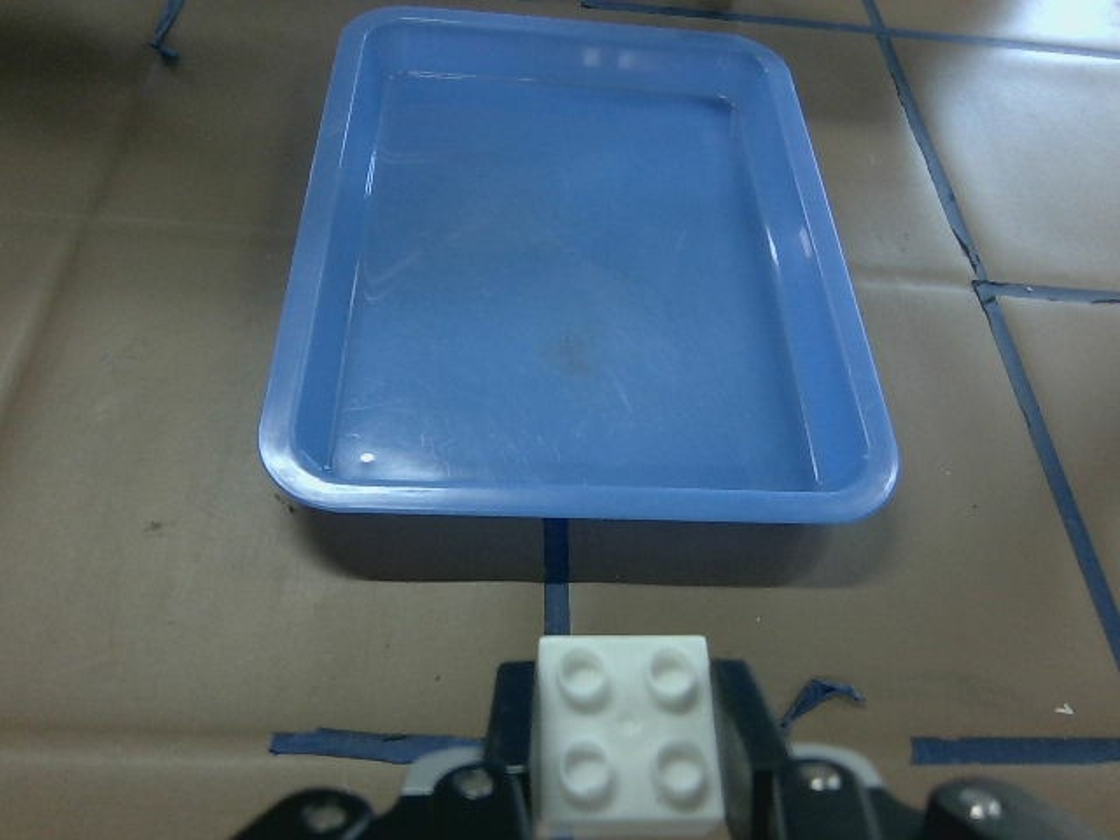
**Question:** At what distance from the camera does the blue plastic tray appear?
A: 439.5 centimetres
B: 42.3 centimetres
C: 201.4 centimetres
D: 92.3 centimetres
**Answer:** B

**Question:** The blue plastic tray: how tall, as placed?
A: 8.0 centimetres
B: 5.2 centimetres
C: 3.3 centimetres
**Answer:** C

